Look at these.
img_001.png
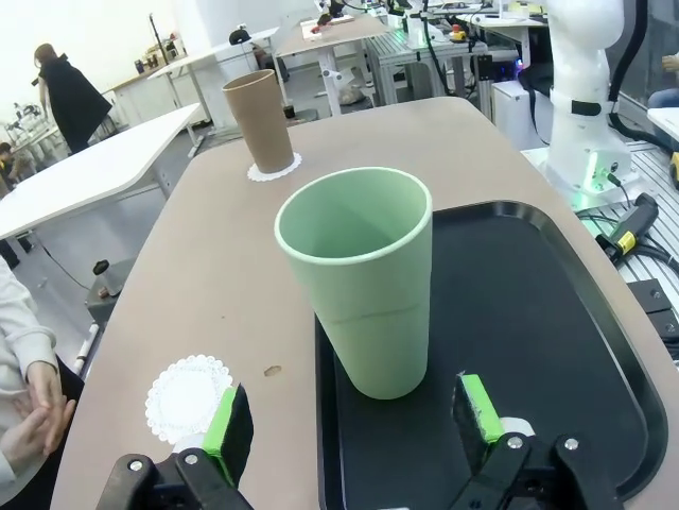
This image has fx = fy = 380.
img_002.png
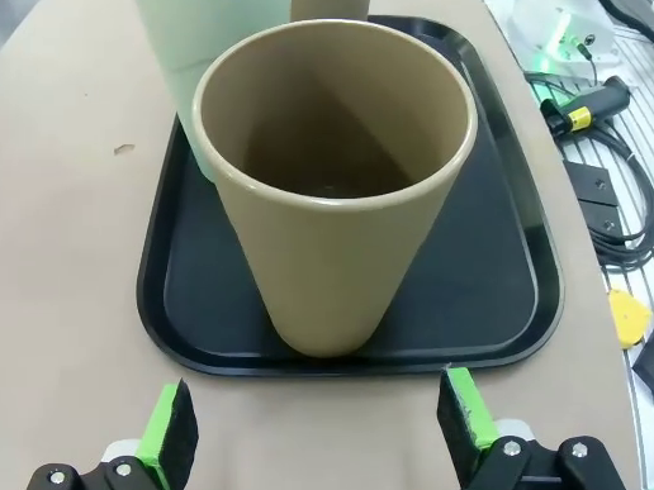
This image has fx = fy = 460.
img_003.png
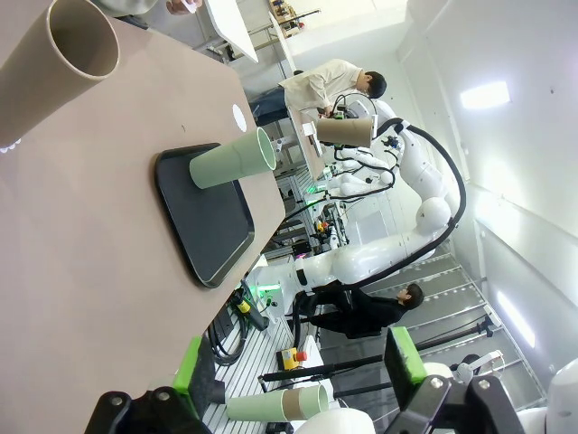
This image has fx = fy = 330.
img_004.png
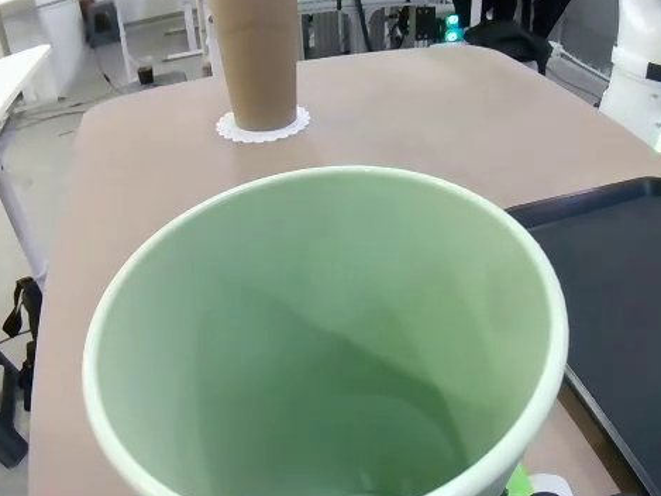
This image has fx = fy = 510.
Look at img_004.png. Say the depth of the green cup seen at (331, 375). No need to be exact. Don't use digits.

fifteen centimetres

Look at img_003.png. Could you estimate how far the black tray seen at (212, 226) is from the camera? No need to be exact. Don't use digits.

sixty-six centimetres

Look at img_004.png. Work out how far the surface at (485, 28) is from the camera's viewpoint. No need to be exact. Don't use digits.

one hundred ninety-three centimetres

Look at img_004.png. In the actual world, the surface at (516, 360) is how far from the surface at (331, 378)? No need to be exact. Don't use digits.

six centimetres

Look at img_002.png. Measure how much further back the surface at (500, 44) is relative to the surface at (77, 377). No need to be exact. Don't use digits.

eighteen centimetres

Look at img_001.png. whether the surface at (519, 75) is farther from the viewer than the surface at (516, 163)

yes

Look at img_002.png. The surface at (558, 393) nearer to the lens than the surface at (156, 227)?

yes

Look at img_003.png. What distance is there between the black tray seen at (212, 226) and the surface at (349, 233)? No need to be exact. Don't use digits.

two hundred thirty-six centimetres

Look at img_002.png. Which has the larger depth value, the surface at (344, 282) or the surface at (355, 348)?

the surface at (355, 348)

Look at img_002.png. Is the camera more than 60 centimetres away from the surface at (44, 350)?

no

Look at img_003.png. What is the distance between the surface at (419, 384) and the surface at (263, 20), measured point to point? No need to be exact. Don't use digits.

four hundred fifty centimetres

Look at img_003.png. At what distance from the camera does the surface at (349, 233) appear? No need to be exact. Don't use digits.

two hundred ninety-one centimetres

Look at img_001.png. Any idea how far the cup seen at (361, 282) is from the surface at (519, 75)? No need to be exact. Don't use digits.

two hundred nine centimetres

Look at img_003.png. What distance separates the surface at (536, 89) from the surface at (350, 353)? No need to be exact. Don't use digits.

three hundred fifty-three centimetres

